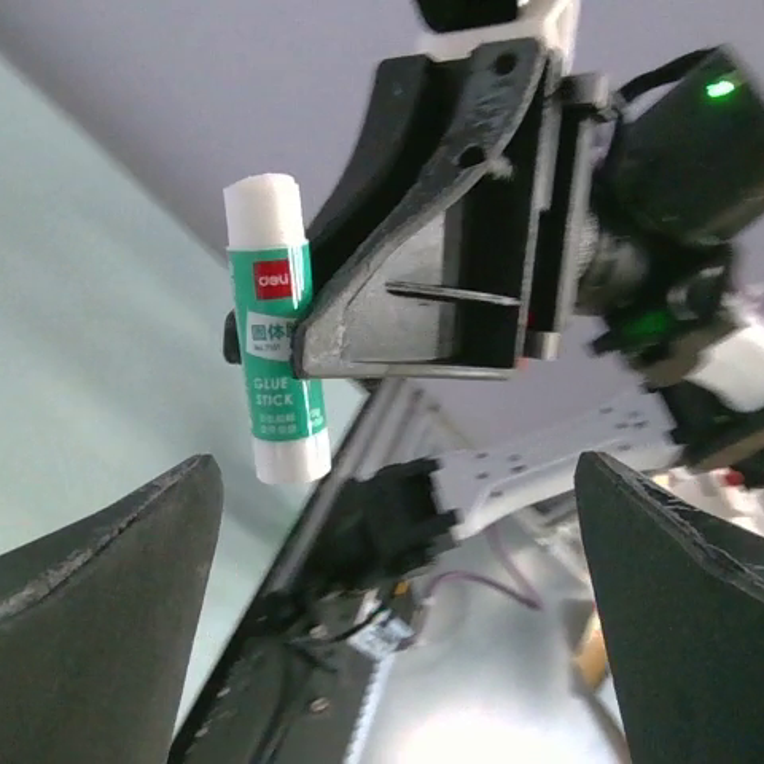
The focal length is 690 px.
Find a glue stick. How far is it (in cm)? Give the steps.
Position in the image: (263, 206)
Opposite edges: (260, 176), (294, 483)
Apparent size = √((294 − 260)² + (483 − 176)²) = 309 px
Real size ≈ 7.4 cm
Depth = focal length × real size / apparent size = 690 × 7.4 / 309 = 16.5 cm
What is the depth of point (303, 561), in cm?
61.1
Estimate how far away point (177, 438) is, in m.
0.604
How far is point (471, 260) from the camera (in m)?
0.211
